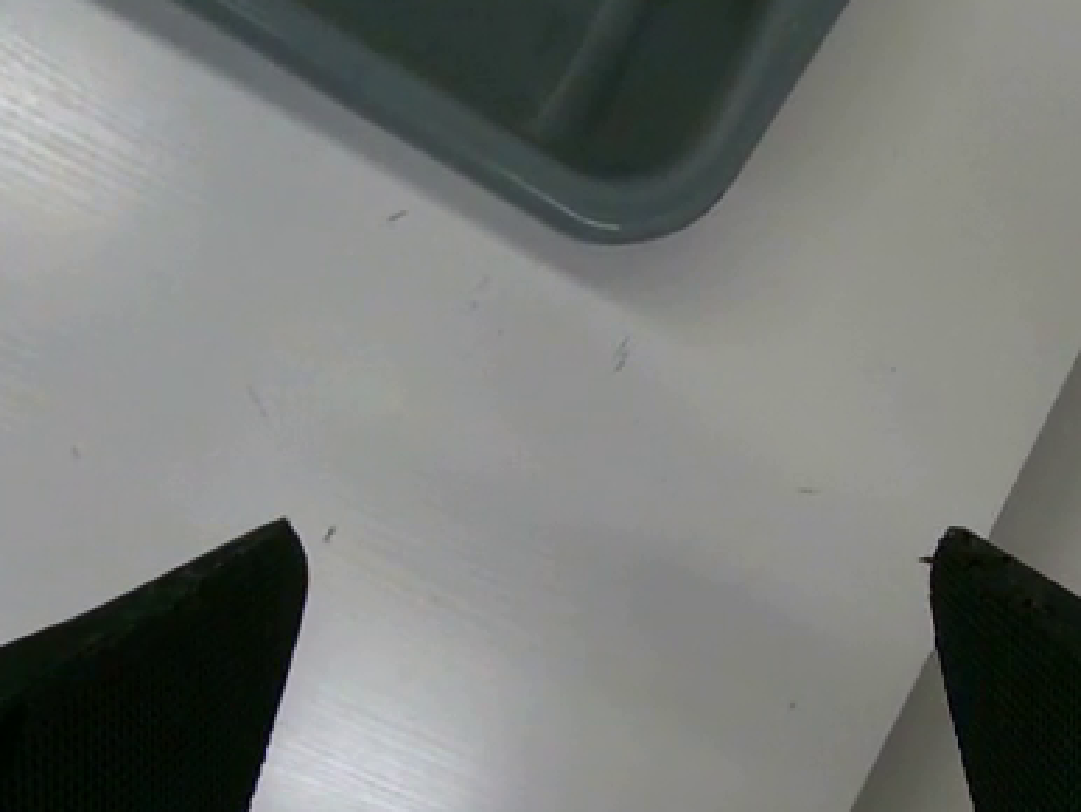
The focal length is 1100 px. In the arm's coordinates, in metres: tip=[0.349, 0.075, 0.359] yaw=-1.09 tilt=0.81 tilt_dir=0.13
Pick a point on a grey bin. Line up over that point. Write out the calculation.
Grey bin: at (597, 46)
Spot straight below the gripper: (377, 353)
Error right in the picture ≈ 0.095 m
Error up in the picture ≈ 0.133 m
Picture right, in the arm's axes = (cos(yaw), sin(yaw)) = (cos(-1.09), sin(-1.09)) = (0.462, -0.887)
Picture up, in the arm's axes = (-sin(yaw), cos(yaw)) = (0.887, 0.462)
Move = error right × picture right + error up × picture up = 0.095 × (0.462, -0.887) + 0.133 × (0.887, 0.462) = (0.162, -0.023) m
Target = tip + move = (0.349, 0.075) + (0.162, -0.023) = (0.511, 0.052) m
Length of the move = √(0.162² + (-0.023)²) = 0.164 m
Already lined up (within 0.02 m)? 0.164 ≥ 0.02, so no
